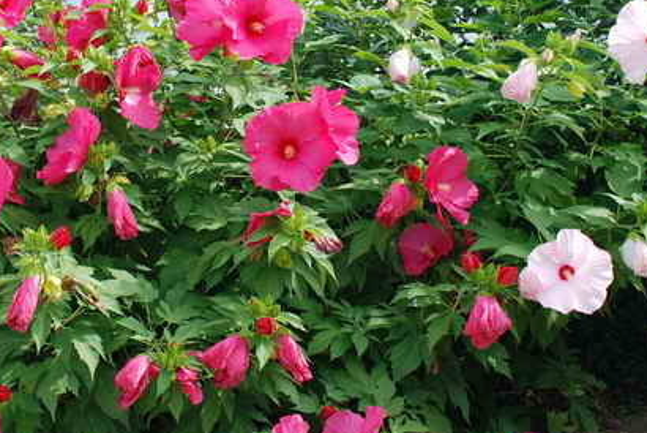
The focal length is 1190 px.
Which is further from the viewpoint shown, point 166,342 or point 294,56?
point 294,56

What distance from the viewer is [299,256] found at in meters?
2.74

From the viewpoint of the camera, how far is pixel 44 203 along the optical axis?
2.91 metres

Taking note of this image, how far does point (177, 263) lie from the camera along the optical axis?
285cm

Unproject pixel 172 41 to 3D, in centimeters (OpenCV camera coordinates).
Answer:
(-38, -45, 301)

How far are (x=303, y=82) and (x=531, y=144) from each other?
0.62 meters

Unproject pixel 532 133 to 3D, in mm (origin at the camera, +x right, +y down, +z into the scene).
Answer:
(542, -216, 3136)

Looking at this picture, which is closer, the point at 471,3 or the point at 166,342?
the point at 166,342

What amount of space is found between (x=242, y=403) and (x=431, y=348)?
45 centimetres

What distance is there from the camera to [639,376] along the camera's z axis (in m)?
3.91

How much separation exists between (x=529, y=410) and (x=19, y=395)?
61.0 inches

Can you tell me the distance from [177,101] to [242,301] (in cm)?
61

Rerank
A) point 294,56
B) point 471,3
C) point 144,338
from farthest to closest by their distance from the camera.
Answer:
point 471,3 → point 294,56 → point 144,338

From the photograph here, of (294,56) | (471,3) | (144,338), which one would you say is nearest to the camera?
(144,338)

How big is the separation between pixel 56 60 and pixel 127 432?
912 mm

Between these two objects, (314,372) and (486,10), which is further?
(486,10)

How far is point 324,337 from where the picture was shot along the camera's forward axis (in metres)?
2.83

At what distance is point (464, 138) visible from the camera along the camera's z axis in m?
2.99

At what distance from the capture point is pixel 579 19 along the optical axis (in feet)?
11.9

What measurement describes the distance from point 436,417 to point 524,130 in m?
0.76

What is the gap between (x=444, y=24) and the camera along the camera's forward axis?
381cm

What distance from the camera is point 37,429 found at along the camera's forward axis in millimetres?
2711

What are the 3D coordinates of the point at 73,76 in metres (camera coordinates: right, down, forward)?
(-0.60, -0.33, 2.81)
